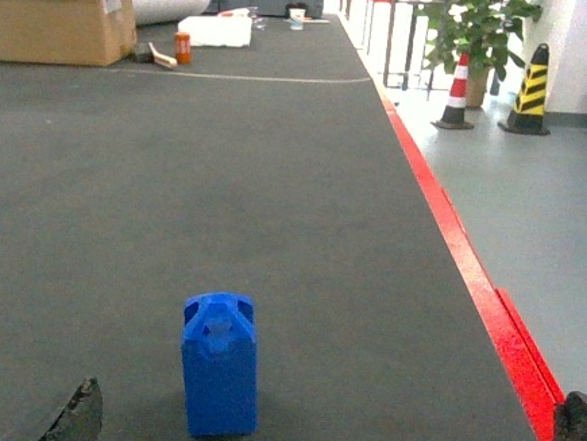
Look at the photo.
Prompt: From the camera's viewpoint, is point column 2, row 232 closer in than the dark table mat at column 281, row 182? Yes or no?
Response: Yes.

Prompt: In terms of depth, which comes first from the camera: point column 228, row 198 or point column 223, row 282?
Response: Point column 223, row 282.

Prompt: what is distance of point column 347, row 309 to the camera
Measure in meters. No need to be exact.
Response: 0.50 m.

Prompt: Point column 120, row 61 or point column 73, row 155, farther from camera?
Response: Point column 120, row 61.

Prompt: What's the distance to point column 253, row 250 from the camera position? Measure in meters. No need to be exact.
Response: 0.61 m.

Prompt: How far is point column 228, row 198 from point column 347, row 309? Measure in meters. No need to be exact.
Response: 0.30 m.

